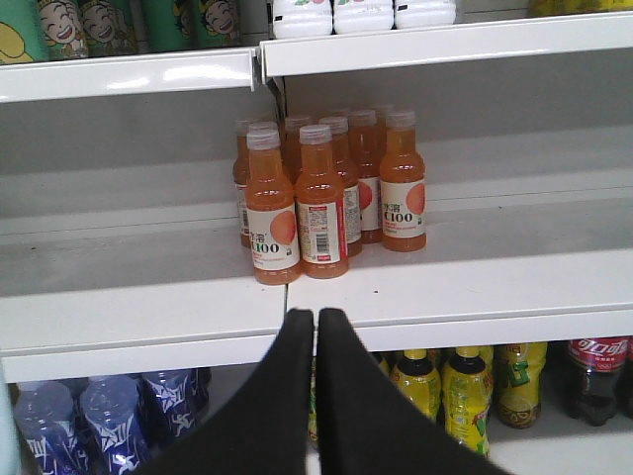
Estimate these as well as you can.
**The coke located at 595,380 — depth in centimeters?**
72.2 centimeters

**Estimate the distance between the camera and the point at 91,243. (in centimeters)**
82.4 centimeters

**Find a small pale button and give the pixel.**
No small pale button in this image

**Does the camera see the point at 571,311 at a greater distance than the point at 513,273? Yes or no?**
No

